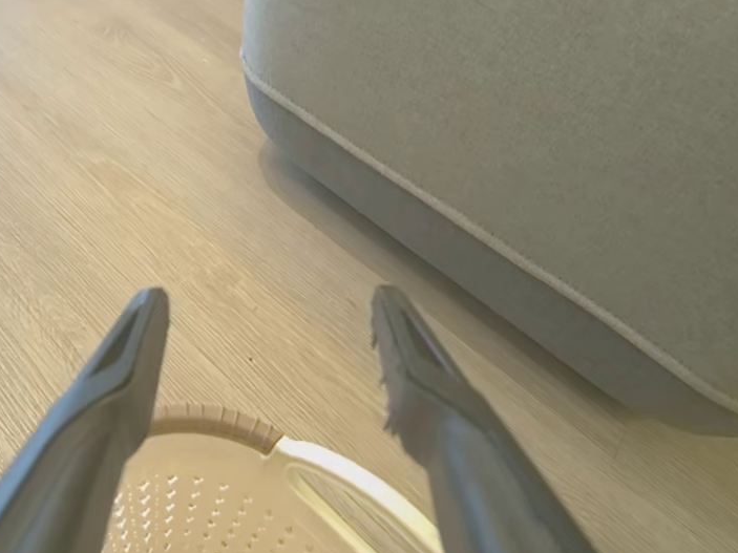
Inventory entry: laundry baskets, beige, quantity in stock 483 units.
[request] Are the camera and point (553, 377) more than 30 centimetres apart?
[reply] yes
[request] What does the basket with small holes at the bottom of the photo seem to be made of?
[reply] It seems to be made of plastic.
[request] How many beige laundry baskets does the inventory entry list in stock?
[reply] The entry lists 483 units in stock.
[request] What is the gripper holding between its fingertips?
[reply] Nothing.
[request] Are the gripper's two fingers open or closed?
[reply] The gripper's two fingers are open, with a gap between them.
[request] Give me the range from the camera to the grey seat @ (614, 142). No need to be exact. Say it as you would aloud.
[reply] thirty-five centimetres
[request] What's the distance from my viewpoint to point (686, 57)? No need to be exact. Say it as you would aloud.
[reply] thirty-one centimetres
